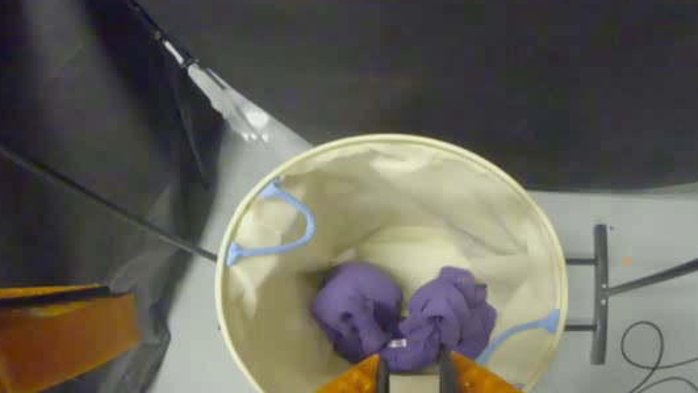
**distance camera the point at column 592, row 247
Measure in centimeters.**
79.5 cm

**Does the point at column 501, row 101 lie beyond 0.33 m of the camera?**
yes

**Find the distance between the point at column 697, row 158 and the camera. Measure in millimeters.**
552 mm

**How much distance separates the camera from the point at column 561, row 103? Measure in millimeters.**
566 mm

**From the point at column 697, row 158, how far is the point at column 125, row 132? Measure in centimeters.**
108.7 cm

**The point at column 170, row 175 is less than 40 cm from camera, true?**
no

